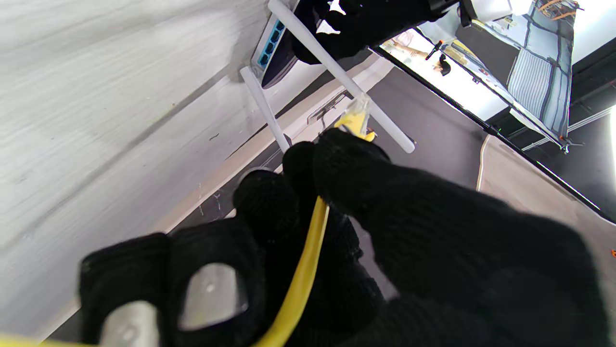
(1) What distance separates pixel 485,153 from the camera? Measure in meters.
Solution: 0.891 meters
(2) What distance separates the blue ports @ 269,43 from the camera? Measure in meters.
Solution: 0.300 meters
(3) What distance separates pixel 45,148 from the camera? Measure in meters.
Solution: 0.164 meters
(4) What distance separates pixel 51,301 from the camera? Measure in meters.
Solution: 0.306 meters
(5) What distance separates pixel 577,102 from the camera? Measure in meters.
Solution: 3.725 meters
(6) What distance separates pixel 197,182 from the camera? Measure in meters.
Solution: 0.465 meters
